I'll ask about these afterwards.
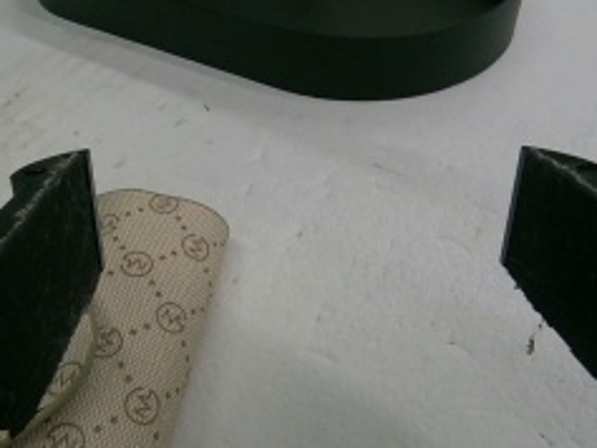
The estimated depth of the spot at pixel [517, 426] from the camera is 5 inches.
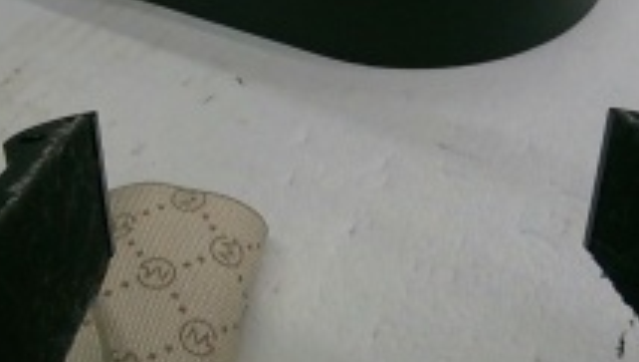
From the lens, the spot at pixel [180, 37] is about 10 inches away.
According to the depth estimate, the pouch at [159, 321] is 5 inches from the camera.
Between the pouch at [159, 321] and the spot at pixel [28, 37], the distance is 7 inches.
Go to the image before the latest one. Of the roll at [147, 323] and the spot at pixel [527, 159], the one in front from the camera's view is the spot at pixel [527, 159].
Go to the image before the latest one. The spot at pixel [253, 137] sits 9 inches from the camera.
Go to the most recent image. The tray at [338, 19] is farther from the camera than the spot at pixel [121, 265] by 3 inches.
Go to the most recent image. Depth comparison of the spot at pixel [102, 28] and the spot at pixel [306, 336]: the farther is the spot at pixel [102, 28].
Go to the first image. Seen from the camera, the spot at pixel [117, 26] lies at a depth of 11 inches.
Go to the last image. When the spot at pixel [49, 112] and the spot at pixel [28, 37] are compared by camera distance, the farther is the spot at pixel [28, 37].
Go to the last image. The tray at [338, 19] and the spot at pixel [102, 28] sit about 4 inches from each other.
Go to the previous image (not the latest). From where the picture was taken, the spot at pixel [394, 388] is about 6 inches away.
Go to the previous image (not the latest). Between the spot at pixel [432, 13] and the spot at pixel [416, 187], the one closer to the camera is the spot at pixel [416, 187].
